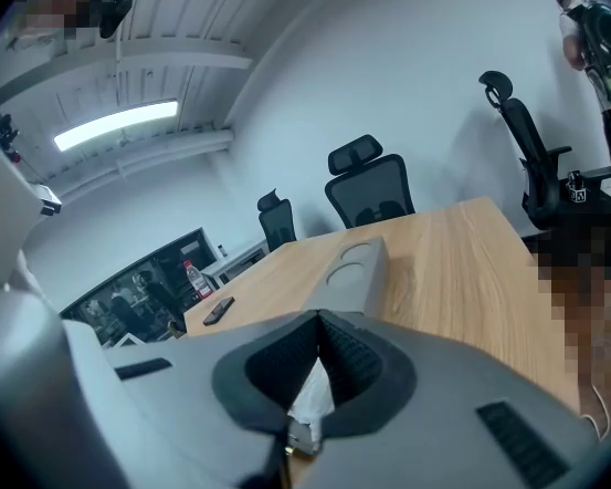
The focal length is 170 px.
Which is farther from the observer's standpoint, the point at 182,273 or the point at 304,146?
the point at 182,273

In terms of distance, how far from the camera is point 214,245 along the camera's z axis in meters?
2.619

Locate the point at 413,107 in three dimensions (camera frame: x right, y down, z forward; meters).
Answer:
(0.768, -0.974, 0.828)

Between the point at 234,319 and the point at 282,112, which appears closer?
the point at 234,319

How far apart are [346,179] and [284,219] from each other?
80.9cm

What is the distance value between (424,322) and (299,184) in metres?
1.856

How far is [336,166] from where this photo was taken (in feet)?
3.232

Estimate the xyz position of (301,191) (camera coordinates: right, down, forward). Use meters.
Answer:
(-0.056, -0.616, 1.898)

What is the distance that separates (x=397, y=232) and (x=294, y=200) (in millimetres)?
1671

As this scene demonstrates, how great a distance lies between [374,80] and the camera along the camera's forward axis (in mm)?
869

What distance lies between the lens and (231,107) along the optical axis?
1.762m

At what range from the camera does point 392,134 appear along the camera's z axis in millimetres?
1028

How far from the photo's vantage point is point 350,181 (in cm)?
98.6

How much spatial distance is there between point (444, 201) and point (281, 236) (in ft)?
4.975

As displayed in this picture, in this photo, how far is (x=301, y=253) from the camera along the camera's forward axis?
836 millimetres

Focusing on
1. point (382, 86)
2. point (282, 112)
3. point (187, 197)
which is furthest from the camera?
point (187, 197)

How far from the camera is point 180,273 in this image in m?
2.317

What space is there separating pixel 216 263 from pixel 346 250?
7.951 feet

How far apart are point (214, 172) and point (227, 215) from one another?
2.606 feet

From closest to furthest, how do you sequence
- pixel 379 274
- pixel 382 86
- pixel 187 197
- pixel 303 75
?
pixel 379 274 → pixel 382 86 → pixel 303 75 → pixel 187 197

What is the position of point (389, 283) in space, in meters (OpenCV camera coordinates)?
(0.174, 0.085, 0.322)

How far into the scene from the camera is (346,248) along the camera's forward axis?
42.9 cm

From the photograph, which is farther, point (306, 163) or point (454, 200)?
point (306, 163)
